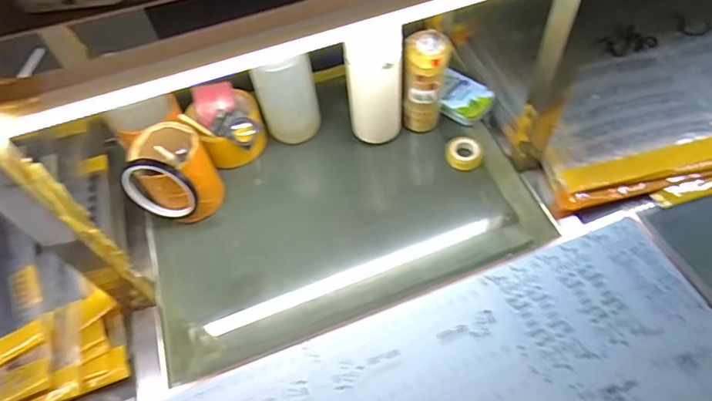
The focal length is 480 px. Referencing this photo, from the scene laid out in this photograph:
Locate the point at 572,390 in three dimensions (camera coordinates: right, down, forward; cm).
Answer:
(21.2, 18.6, 47.1)

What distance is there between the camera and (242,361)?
0.516 m

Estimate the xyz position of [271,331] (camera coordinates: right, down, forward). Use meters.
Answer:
(-0.094, 0.147, 0.536)

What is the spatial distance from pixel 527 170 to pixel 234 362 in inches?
16.47

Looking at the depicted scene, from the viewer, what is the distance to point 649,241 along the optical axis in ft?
1.732

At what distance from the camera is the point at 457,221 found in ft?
1.911

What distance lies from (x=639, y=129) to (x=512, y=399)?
0.395 metres

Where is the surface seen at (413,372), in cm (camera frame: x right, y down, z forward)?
(5.8, 17.4, 48.6)

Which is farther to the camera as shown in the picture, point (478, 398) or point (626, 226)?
point (626, 226)

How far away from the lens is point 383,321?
51.2cm

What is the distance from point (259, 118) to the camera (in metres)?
0.641

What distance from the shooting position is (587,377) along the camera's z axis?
47.5 cm

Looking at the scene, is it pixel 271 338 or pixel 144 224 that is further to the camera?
pixel 144 224

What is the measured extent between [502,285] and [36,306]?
51.9 cm

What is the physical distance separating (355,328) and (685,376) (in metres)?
0.325

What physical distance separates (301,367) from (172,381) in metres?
0.140

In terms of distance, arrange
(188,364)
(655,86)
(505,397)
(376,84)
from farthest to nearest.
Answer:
(655,86), (376,84), (188,364), (505,397)

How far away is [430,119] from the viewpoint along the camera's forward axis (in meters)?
0.644

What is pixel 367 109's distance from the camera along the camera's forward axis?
616 mm

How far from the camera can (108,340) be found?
520 millimetres

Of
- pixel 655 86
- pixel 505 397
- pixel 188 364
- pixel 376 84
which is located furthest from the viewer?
pixel 655 86

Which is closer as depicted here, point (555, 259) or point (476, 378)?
point (476, 378)

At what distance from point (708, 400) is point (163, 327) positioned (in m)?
0.555
